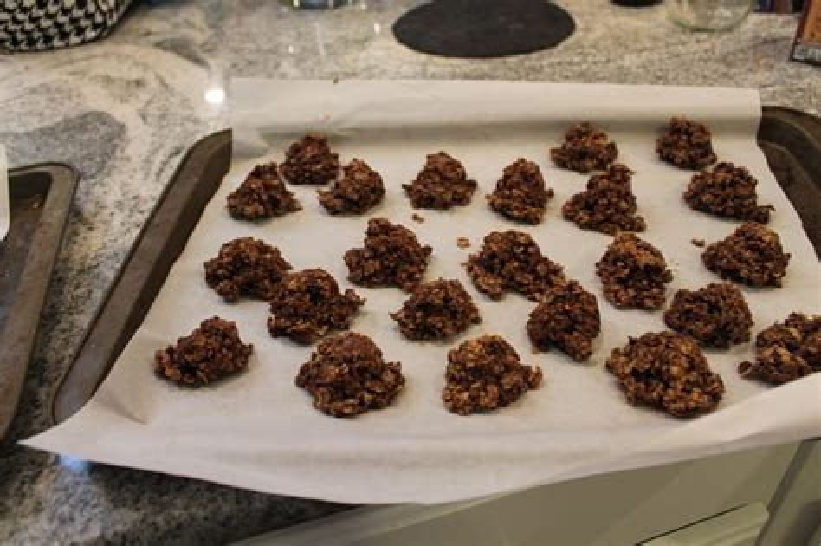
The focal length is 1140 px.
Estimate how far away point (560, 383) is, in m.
0.544
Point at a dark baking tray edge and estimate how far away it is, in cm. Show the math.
Location: (144, 273)
Edges: (54, 422), (224, 130)
Size in the image = √((224 − 54)² + (422 − 130)²) = 338 px
Actual size ≈ 17.2 cm
Depth = focal length × actual size / size in the image = 1140 × 17.2 / 338 = 58.0 cm
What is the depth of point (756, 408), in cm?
48.7
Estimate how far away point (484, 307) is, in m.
0.596
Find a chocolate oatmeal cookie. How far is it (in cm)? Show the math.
Location: (665, 375)
Edges: (612, 352), (721, 396)
Size in the image = √((721 − 612)² + (396 − 352)²) = 118 px
Actual size ≈ 5.5 cm
Depth = focal length × actual size / size in the image = 1140 × 5.5 / 118 = 53.1 cm
